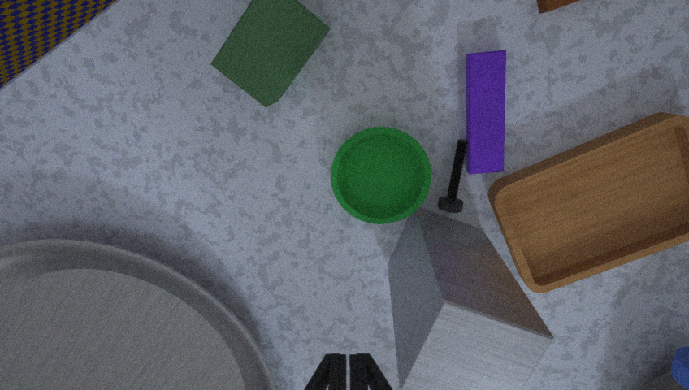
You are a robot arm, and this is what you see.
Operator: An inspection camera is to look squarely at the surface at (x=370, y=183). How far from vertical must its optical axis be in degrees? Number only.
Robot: 0
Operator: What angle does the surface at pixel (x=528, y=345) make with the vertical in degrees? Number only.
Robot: 90
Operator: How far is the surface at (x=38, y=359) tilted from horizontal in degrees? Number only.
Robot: 0
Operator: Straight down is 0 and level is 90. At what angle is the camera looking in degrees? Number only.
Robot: 18
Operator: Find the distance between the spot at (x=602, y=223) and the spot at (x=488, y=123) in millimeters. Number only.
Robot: 94
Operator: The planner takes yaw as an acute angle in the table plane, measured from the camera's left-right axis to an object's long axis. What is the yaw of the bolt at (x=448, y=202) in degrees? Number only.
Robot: 84
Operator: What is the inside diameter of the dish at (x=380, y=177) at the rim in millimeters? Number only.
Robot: 50
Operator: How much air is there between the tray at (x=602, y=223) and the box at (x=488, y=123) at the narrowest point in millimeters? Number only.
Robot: 6
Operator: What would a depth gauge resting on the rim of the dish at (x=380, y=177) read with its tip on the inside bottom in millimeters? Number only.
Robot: 11
